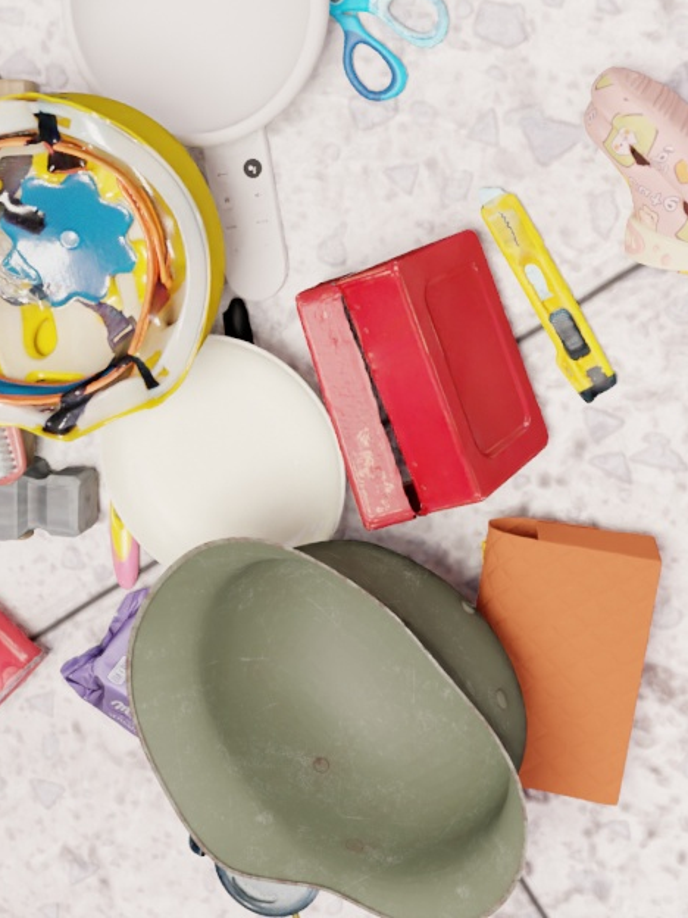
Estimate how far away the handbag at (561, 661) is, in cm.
88.4
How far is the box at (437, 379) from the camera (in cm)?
83.9
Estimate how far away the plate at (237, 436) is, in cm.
91.9
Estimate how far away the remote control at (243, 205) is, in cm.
90.7
